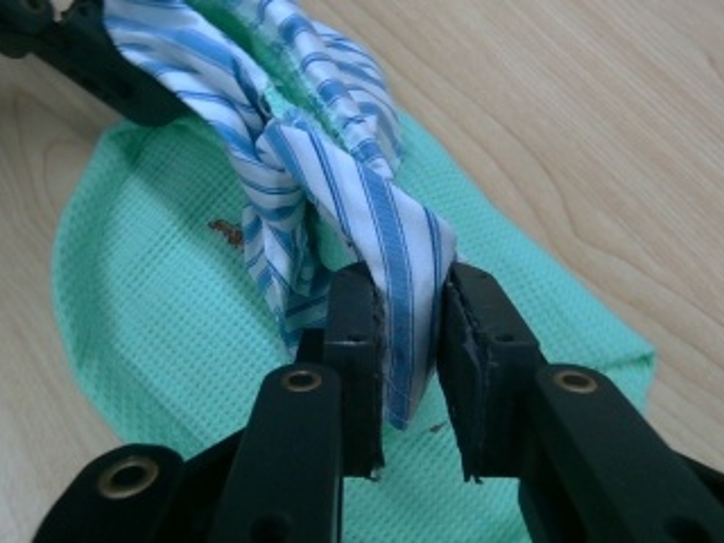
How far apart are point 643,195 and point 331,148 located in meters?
0.143

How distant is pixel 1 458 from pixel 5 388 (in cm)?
2.0

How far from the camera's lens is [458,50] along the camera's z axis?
200 mm

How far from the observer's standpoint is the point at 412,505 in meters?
0.135

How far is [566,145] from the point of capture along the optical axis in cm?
18.5

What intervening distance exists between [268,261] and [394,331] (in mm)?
35

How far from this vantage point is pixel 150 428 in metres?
0.130

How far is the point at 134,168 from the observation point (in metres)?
0.167

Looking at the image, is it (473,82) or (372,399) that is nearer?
(372,399)

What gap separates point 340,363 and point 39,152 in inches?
6.31

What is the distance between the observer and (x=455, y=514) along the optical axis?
0.135 metres

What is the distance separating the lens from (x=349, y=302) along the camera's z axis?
0.271ft

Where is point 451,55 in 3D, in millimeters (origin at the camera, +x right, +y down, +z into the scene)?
(36, -88, 199)

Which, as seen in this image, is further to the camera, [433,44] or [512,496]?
[433,44]

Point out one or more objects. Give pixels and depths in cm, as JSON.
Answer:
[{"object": "striped cloth", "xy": [340, 170], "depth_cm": 8.4}, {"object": "green cloth", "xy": [159, 306], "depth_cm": 15.1}]

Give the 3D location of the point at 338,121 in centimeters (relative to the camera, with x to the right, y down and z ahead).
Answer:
(-0.5, -3.0, 9.8)

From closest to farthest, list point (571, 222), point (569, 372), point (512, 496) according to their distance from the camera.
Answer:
point (569, 372)
point (512, 496)
point (571, 222)

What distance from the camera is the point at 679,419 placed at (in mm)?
149
